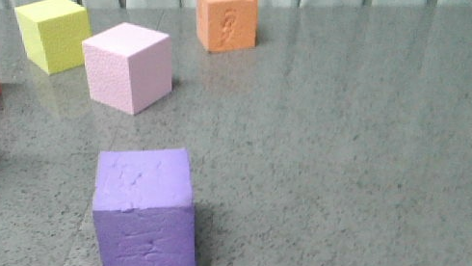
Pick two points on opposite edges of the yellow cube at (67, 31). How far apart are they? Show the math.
Actual size ≈ 8.3 cm
Edges: (23, 43), (91, 26)
Size in pixels = √((91 - 23)² + (43 - 26)²) = 70 px
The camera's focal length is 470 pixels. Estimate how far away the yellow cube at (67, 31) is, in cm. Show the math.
Depth = focal length · actual size / size in pixels = 470 · 8.3 / 70 = 55.7 cm
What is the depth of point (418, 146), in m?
0.407
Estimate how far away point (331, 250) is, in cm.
31.8
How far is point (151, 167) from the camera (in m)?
0.298
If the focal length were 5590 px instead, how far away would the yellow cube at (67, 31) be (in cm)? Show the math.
Depth = focal length · actual size / size in pixels = 5590 · 8.3 / 70 = 662.8 cm
